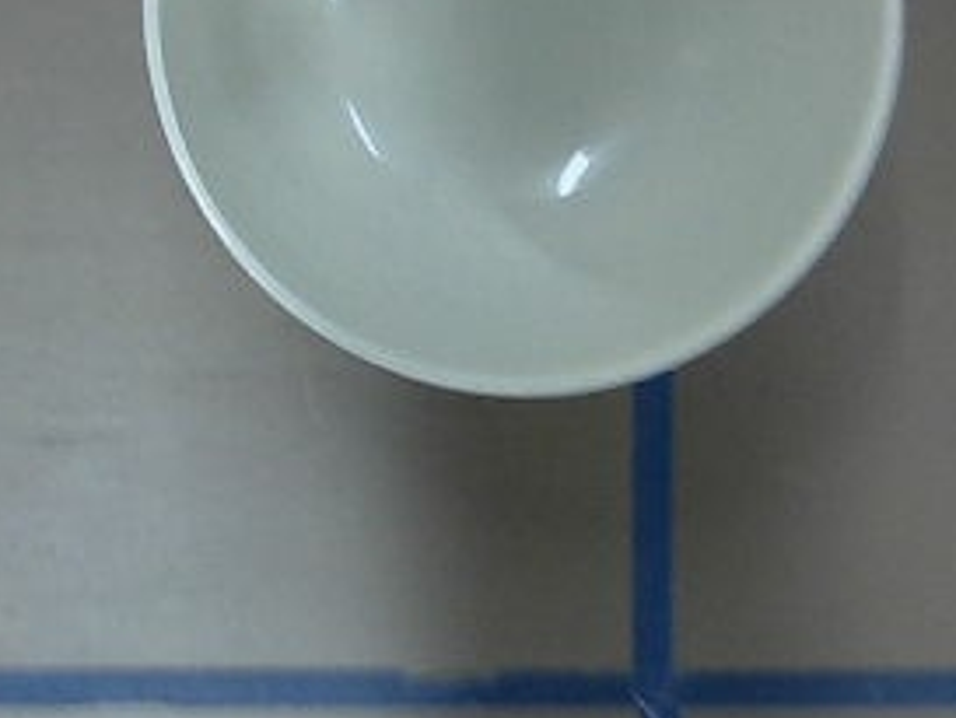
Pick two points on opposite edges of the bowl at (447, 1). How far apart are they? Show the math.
True size ≈ 15.5 cm
Edges: (145, 1), (898, 1)
Size in pixels = 898 - 145 = 753 px
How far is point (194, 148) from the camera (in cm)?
33.0
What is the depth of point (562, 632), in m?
0.395
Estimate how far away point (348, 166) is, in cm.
37.5
